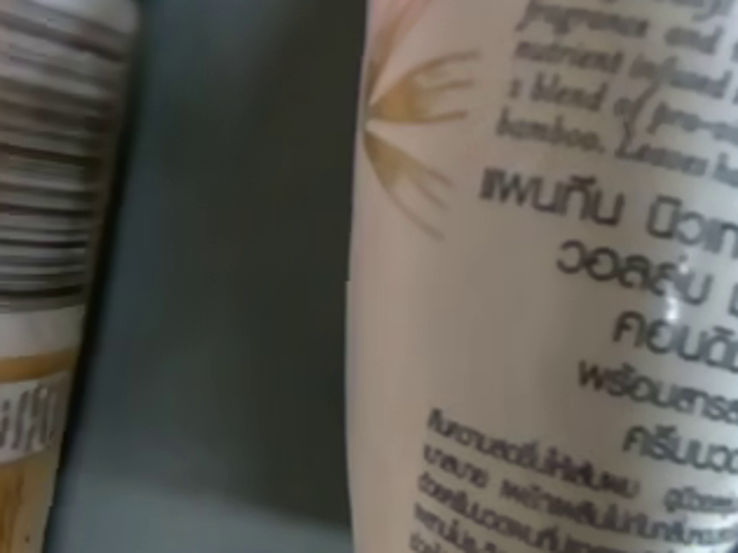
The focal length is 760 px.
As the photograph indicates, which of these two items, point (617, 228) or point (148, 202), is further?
point (148, 202)

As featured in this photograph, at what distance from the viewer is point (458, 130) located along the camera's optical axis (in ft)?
0.186

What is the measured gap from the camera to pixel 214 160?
0.348ft

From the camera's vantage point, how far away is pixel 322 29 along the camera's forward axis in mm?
100

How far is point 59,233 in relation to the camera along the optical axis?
3.88 inches

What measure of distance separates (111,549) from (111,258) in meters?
0.044

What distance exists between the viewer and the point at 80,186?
0.327ft

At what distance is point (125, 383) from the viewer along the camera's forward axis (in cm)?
11.3

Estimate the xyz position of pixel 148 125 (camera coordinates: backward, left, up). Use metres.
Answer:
(-0.107, 0.029, 0.020)

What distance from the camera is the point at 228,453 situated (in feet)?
0.364

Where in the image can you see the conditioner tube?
(650, 308)

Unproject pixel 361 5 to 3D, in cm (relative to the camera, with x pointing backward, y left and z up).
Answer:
(-9.9, 0.0, 3.4)

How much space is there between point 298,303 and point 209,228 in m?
0.016

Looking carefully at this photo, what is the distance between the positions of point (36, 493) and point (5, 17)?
0.195 ft

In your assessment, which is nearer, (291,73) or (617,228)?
(617,228)

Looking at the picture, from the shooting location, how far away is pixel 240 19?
103 mm

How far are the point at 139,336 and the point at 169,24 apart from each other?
0.042 m
